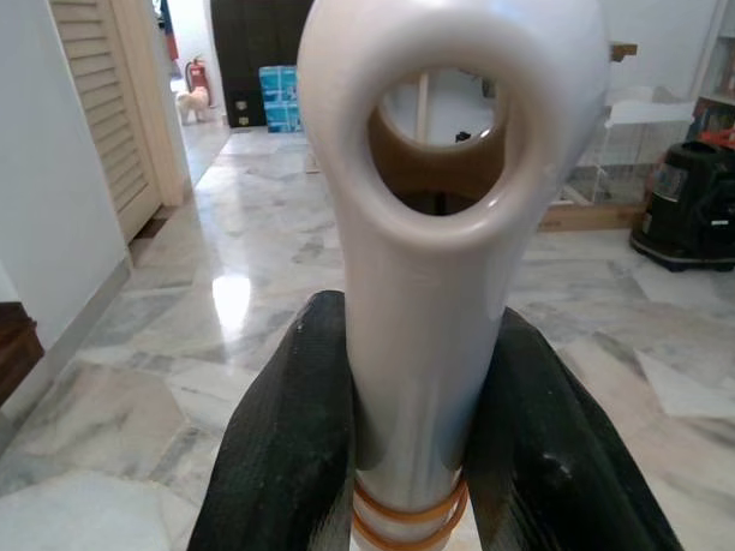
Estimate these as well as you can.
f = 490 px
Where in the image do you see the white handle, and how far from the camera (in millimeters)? <442, 171>, 65 millimetres
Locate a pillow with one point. not visible
